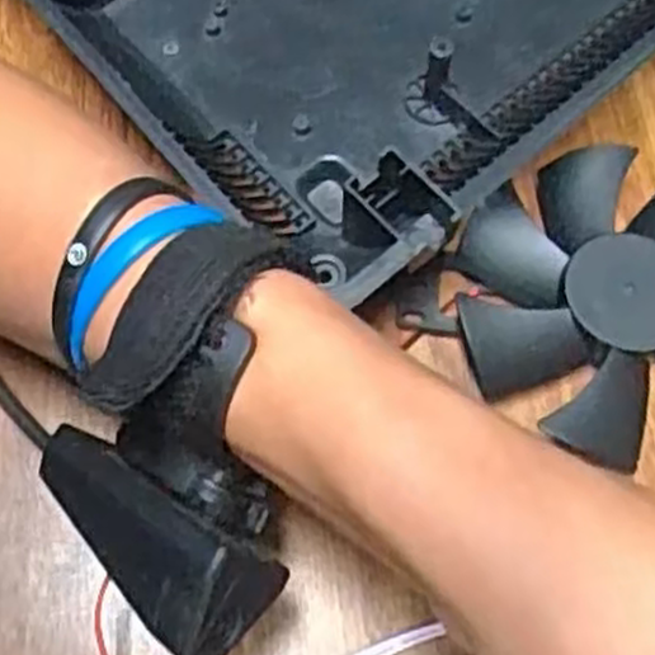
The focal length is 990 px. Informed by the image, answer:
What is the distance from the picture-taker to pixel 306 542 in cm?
31.5

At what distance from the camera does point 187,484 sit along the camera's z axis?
253mm

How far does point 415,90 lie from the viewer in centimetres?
35.6

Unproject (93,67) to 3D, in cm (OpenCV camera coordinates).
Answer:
(-7.8, -8.7, 32.0)

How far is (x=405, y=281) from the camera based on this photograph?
13.63 inches

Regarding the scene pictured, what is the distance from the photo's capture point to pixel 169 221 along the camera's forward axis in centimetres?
24.6

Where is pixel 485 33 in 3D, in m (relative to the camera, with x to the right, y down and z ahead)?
(0.060, -0.113, 0.371)

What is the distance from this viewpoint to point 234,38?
0.369 meters

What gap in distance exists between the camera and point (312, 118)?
1.157 feet

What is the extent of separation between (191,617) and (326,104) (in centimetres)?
18.8

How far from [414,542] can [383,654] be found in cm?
10.8

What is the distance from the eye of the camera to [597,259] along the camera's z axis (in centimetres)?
32.1

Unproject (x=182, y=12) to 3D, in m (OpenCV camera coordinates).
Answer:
(-0.056, -0.121, 0.367)

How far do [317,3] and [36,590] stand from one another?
0.756 ft

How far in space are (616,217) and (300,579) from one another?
0.543 feet

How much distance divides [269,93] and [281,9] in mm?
39

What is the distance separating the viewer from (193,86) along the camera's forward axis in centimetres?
36.0
